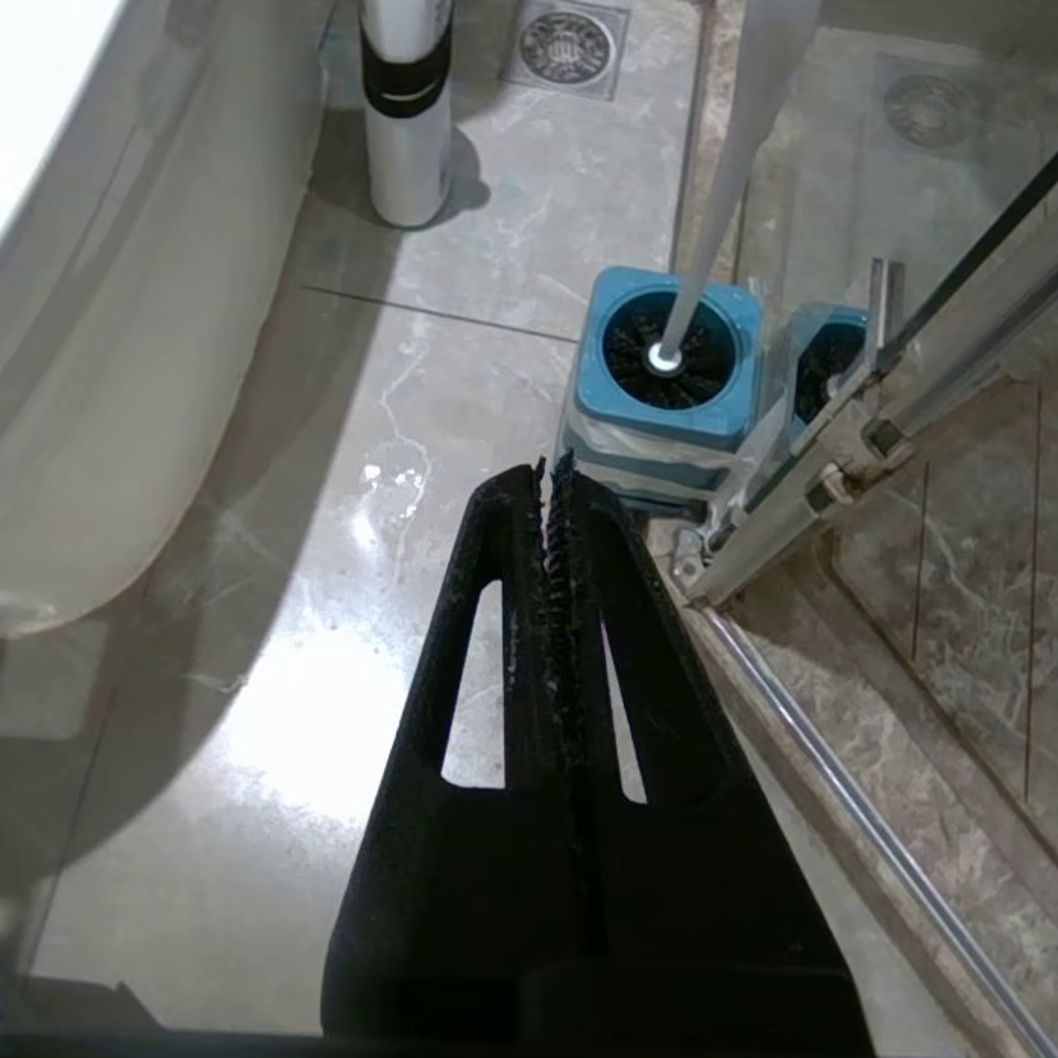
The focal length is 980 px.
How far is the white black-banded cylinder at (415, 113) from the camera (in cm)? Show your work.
Real size ≈ 5.8 cm
Opposite edges: (366, 113), (450, 113)
Size in pixels = 450 - 366 = 84 px
Depth = focal length × real size / size in pixels = 980 × 5.8 / 84 = 67.7 cm
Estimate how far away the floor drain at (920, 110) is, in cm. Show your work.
Real size ≈ 7.9 cm
Opposite edges: (884, 107), (975, 115)
Size in pixels = √((975 - 884)² + (115 - 107)²) = 91 px
Depth = focal length × real size / size in pixels = 980 × 7.9 / 91 = 85.1 cm
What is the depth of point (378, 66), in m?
0.629
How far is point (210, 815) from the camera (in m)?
0.656
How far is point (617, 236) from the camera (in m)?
0.798
